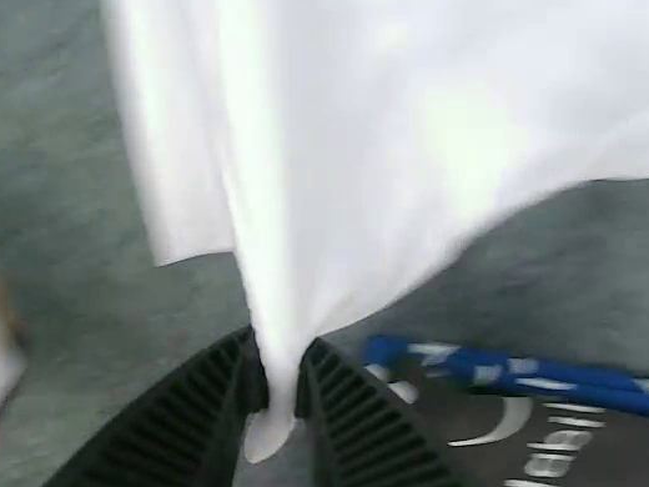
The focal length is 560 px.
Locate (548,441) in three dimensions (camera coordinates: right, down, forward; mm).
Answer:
(94, 83, 237)

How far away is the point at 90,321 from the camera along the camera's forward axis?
230mm

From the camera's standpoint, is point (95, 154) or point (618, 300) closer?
point (95, 154)

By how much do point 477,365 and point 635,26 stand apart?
14.2 cm

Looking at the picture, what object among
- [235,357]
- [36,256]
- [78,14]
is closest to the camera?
[235,357]

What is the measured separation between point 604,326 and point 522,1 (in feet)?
0.498

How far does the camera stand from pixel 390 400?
4.14 inches

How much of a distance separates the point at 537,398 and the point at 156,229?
0.557ft

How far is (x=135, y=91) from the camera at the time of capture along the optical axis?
0.198 meters

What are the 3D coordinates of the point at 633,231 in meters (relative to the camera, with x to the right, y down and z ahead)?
(0.131, -0.005, 0.241)

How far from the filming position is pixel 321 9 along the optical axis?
6.91 inches

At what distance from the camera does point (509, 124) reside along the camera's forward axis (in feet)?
0.654

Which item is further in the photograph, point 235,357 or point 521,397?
point 521,397

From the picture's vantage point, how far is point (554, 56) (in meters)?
0.193

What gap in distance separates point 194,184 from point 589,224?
0.162 m

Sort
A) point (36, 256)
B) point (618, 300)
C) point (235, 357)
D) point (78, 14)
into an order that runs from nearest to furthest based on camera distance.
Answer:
point (235, 357) < point (78, 14) < point (36, 256) < point (618, 300)

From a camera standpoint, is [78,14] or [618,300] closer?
[78,14]

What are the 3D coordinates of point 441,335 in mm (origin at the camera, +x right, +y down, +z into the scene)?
(52, 41, 252)

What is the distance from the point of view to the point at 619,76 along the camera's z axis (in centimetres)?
19.7

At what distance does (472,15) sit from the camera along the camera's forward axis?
0.186 m

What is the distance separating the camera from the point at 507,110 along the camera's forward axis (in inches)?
7.79

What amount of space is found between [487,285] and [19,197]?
0.190 metres

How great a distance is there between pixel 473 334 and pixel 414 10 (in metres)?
0.141
